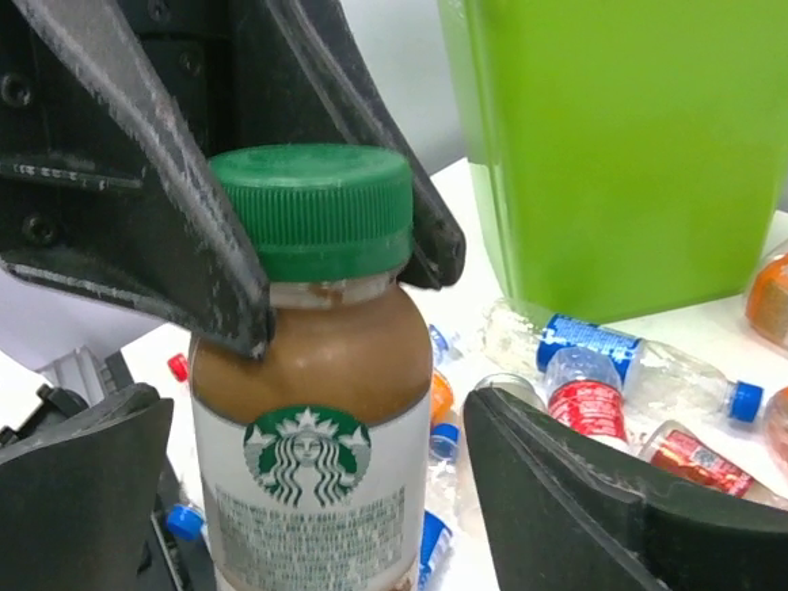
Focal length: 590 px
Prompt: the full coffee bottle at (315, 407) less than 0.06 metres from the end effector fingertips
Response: Yes

